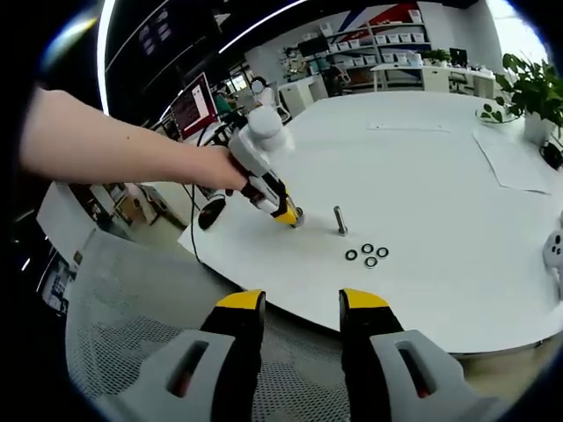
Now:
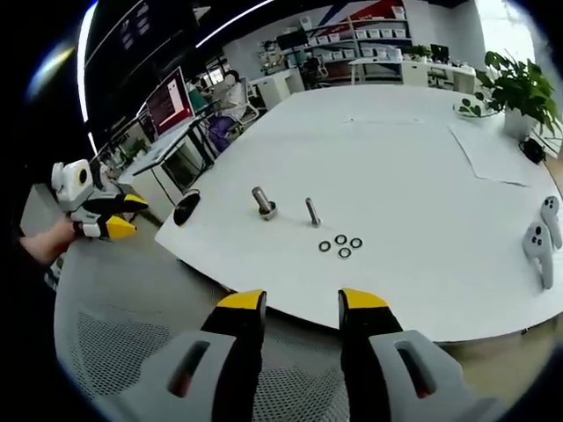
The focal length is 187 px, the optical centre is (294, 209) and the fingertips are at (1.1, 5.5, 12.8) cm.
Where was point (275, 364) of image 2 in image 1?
[286, 367]
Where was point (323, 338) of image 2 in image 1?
[335, 344]
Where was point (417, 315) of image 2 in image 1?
[435, 326]
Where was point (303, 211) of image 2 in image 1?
[331, 219]
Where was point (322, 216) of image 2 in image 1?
[348, 225]
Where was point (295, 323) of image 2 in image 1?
[307, 327]
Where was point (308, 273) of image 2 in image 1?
[332, 282]
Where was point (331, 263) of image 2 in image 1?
[356, 272]
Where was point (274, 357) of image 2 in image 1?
[285, 360]
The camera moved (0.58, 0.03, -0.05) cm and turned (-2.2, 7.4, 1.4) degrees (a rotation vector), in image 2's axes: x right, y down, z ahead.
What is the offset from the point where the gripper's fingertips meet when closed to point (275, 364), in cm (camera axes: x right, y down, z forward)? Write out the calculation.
In image 1: (286, 367)
Lens distortion: too large to triangulate
Estimated depth ~ 18.0 cm
Right of the camera ~ -2.4 cm
Down from the camera ~ 20.2 cm
Offset = (right, down, depth) - fingertips = (-2.4, 20.2, 18.0) - (1.1, 5.5, 12.8) = (-3.5, 14.7, 5.2) cm
Would closing now pinch that exact spot? no
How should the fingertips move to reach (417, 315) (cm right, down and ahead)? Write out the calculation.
In image 1: (435, 326)
Lens distortion: too large to triangulate
Estimated depth ~ 16.8 cm
Right of the camera ~ 15.5 cm
Down from the camera ~ 13.3 cm
Offset = (right, down, depth) - fingertips = (15.5, 13.3, 16.8) - (1.1, 5.5, 12.8) = (14.4, 7.8, 4.0) cm
Would closing now pinch that exact spot? no
